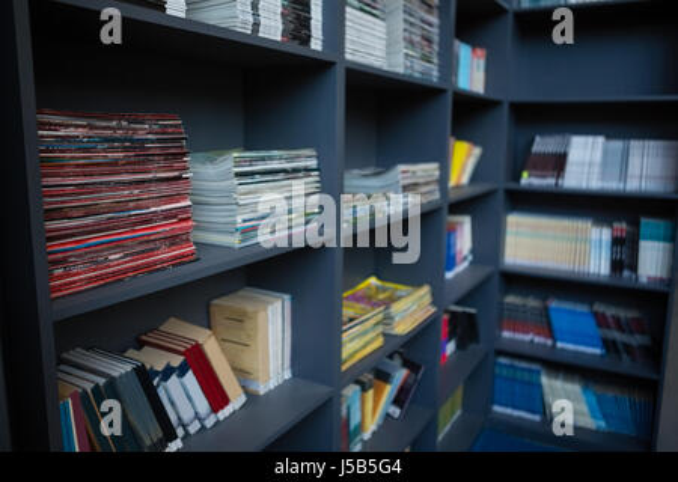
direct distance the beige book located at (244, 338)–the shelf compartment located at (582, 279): 5.0 feet
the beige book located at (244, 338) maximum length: 0.8 feet
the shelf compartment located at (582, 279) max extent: 2.1 feet
